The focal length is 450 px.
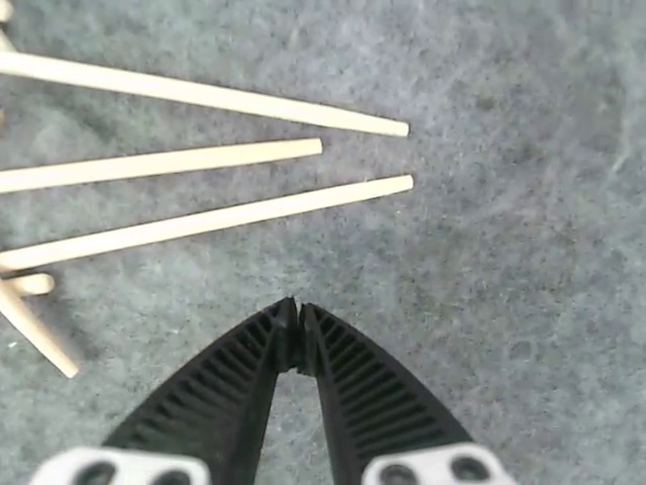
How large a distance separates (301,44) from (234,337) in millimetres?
84

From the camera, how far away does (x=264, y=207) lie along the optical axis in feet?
0.439

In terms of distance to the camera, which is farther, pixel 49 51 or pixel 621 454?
pixel 621 454

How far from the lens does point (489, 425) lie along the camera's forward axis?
0.496 ft

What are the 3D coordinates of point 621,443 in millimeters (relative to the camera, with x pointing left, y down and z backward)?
(-100, 69, -157)

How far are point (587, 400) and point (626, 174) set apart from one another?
2.99 inches

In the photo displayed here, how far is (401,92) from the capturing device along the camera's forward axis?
0.449 feet

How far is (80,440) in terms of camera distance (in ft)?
0.450

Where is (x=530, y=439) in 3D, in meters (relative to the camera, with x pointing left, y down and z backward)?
(-0.066, 0.066, -0.153)

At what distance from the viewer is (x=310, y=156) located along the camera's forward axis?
13.6 centimetres

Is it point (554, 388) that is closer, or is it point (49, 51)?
point (49, 51)

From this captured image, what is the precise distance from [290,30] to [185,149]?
0.149ft

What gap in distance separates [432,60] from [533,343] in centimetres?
9.5

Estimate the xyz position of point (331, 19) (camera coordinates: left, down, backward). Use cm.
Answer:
(0.0, -6.4, -13.2)

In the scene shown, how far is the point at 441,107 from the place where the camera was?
139mm

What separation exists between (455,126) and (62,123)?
113mm

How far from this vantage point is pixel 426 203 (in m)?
0.141

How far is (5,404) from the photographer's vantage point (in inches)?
5.26

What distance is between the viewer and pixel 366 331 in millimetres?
143

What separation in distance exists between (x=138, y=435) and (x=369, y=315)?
77mm
